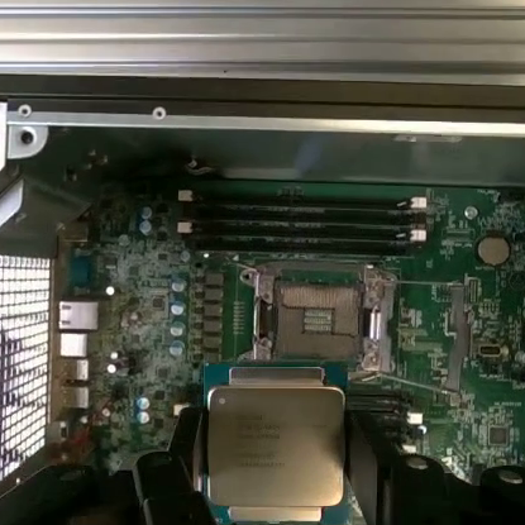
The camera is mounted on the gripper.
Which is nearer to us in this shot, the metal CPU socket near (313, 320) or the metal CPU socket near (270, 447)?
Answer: It looks like the metal CPU socket near (270, 447) is nearer.
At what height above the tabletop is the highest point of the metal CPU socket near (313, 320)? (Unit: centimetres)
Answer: Its top is 2.2 cm up.
